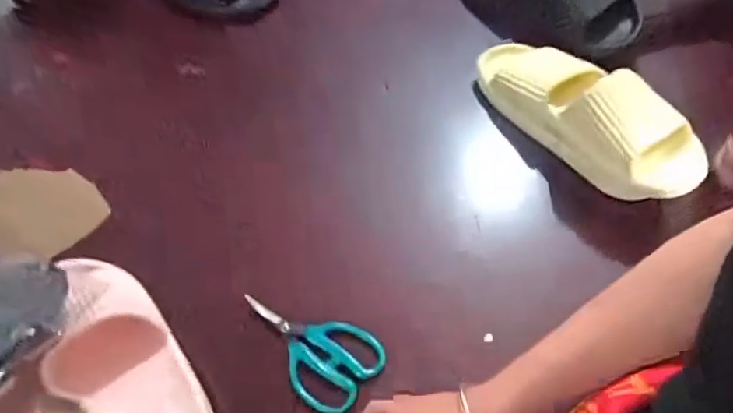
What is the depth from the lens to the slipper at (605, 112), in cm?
62.8
